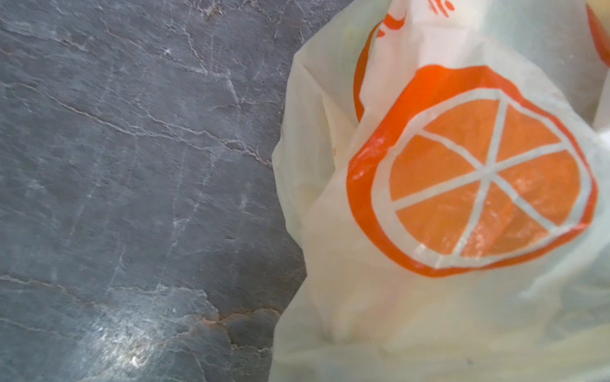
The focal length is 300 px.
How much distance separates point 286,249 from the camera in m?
0.141

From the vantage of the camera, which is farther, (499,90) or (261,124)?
(261,124)

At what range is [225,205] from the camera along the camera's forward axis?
0.138m

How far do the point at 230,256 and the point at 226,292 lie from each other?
0.014 metres

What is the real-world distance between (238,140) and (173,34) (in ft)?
0.173

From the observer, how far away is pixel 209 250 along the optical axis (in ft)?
0.443

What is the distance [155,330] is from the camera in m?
0.129

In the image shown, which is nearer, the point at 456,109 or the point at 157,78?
the point at 456,109

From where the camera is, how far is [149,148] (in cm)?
13.4

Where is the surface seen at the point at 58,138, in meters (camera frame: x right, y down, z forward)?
(-0.094, -0.019, 0.129)

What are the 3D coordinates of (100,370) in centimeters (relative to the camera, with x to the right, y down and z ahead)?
(-7.5, 6.2, 12.5)

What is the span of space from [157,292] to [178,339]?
20 millimetres

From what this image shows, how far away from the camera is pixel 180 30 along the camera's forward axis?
141 mm

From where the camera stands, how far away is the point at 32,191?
126 millimetres

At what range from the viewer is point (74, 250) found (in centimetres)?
12.7

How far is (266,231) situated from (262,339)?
0.141 feet

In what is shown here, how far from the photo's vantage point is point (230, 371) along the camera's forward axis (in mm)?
132

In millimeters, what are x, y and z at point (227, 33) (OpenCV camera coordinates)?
(-35, -70, 145)

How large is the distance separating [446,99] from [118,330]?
0.456 ft

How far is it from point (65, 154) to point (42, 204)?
1.9 cm

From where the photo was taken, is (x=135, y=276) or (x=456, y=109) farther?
(x=135, y=276)
